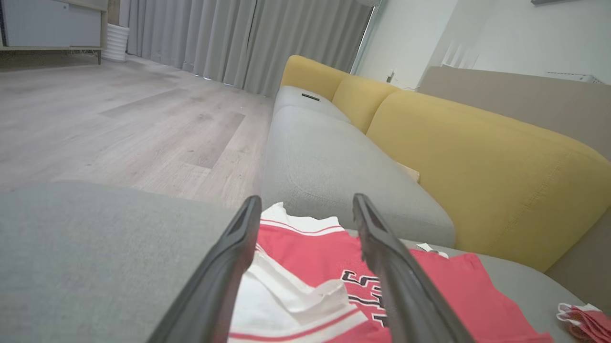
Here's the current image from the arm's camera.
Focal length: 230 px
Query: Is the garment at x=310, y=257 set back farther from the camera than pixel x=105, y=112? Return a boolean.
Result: false
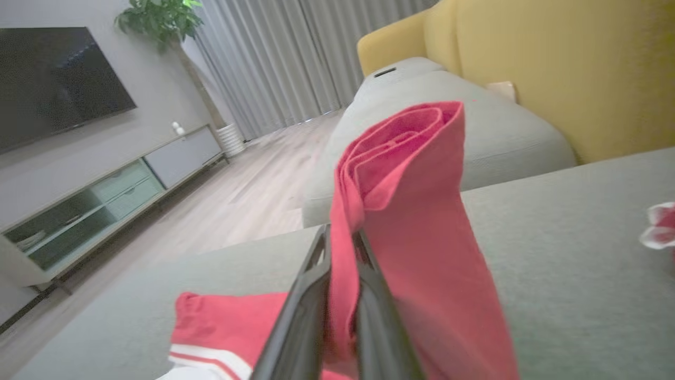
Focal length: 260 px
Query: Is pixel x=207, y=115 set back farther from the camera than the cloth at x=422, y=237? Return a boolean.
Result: true
